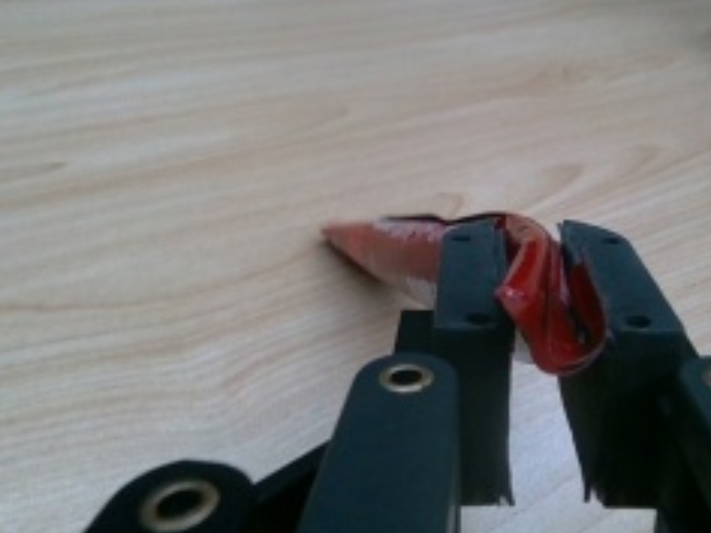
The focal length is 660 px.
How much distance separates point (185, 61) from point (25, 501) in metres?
0.184

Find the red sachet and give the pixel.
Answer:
(546, 311)

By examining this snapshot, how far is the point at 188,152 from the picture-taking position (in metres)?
0.237

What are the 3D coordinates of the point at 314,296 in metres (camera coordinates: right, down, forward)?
(-0.011, 0.008, 0.189)

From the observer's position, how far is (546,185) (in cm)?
22.3

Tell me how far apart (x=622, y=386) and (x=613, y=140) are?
7.63 inches

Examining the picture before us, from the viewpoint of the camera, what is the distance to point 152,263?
19.9 cm

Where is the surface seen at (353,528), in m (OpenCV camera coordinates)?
(0.000, 0.021, 0.054)

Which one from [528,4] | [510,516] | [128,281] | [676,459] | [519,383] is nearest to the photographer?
[676,459]

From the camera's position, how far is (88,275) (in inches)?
7.74

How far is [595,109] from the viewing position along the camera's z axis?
0.258m

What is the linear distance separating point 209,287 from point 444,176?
0.288ft

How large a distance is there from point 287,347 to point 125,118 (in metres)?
0.123

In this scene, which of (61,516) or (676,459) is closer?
(676,459)

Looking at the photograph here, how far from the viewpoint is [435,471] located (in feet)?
0.192

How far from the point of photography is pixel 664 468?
7.3cm

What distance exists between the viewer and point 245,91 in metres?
0.264

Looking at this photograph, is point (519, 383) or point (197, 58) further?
point (197, 58)
